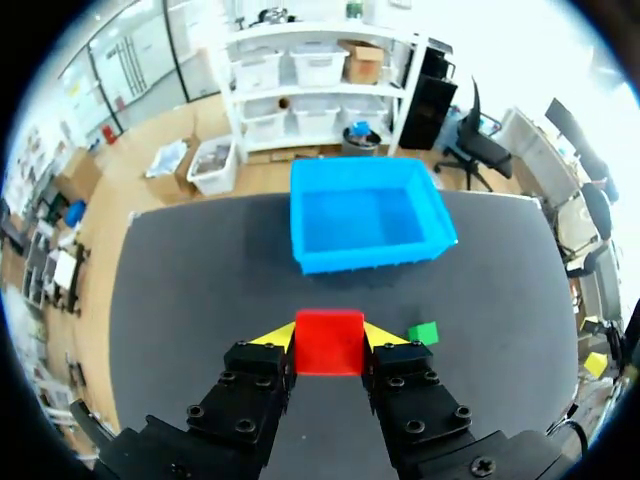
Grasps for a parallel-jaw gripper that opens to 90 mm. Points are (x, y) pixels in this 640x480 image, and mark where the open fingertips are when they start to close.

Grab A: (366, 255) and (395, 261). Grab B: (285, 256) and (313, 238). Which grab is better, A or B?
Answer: B

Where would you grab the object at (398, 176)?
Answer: [[378, 244], [383, 272]]

